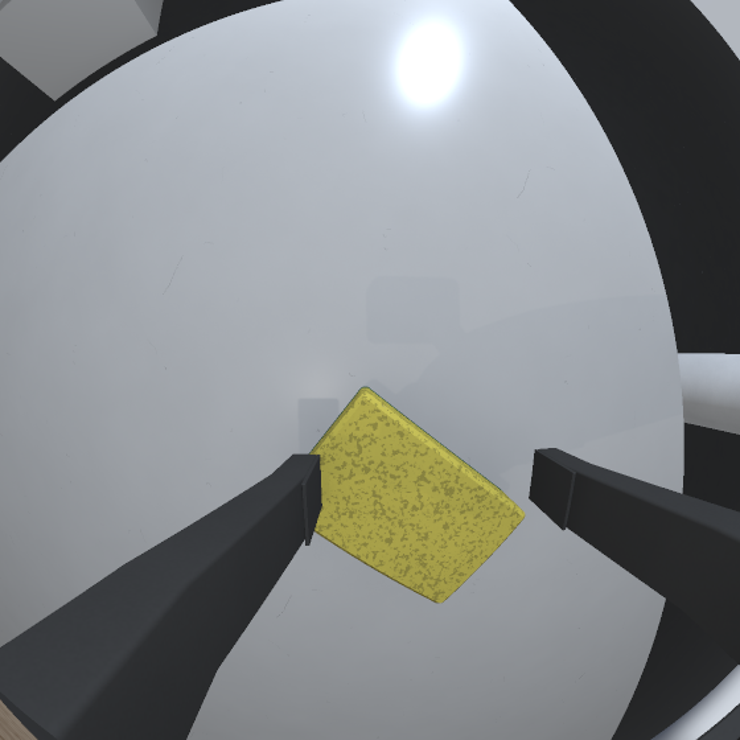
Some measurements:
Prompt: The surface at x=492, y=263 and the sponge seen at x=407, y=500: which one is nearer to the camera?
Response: The sponge seen at x=407, y=500

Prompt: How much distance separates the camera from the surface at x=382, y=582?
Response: Around 6.4 inches

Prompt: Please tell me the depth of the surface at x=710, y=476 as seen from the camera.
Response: Around 32.9 inches

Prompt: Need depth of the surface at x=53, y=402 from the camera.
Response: Around 6.0 inches

